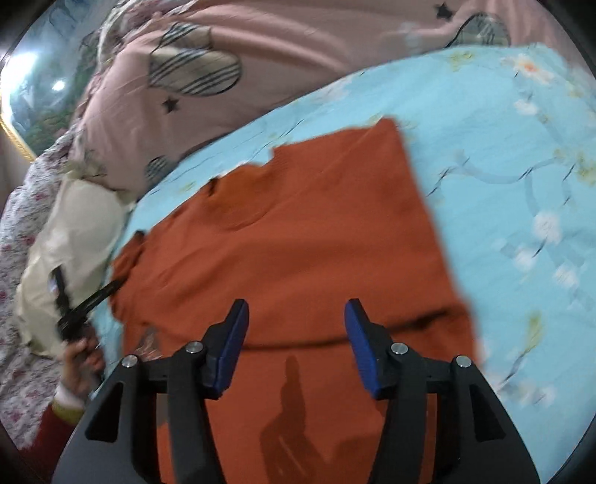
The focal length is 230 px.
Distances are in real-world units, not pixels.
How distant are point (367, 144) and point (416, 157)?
0.053 metres

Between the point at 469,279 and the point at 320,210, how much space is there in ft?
0.512

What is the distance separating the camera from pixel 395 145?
196mm

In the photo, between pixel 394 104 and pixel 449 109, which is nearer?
pixel 449 109

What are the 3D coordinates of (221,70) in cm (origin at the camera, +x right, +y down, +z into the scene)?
(-13.3, -31.7, 30.7)

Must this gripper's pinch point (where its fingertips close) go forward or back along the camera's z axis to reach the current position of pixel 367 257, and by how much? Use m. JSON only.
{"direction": "forward", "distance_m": 0.048}

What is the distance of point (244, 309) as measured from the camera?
113 mm

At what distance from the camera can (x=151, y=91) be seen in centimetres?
32.1

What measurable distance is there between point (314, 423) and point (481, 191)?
23.0cm

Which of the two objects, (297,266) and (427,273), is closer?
(427,273)

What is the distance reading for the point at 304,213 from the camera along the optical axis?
245 mm

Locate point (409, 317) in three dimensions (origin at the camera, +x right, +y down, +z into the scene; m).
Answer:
(0.074, 0.046, 0.131)

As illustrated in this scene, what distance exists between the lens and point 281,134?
35.2 cm

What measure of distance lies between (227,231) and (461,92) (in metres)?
0.381

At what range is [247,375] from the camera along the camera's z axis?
0.606ft

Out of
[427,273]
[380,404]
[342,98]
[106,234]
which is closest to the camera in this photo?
[380,404]

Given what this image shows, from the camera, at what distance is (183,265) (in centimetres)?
32.2

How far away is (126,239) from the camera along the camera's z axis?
536 millimetres

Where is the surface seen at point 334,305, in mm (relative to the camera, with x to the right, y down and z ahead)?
(31, 47, 175)

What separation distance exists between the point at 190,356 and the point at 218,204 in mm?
290

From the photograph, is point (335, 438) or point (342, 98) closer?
point (335, 438)

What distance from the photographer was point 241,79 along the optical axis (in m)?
0.328

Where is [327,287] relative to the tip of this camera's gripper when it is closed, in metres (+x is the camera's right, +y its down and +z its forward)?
(0.026, -0.002, 0.059)

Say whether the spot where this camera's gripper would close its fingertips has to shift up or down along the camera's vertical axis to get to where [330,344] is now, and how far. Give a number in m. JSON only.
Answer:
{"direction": "down", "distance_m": 0.038}

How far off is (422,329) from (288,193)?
0.214 metres

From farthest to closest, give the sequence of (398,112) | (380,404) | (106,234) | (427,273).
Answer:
1. (106,234)
2. (398,112)
3. (427,273)
4. (380,404)

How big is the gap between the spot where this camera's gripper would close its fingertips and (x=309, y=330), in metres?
0.058
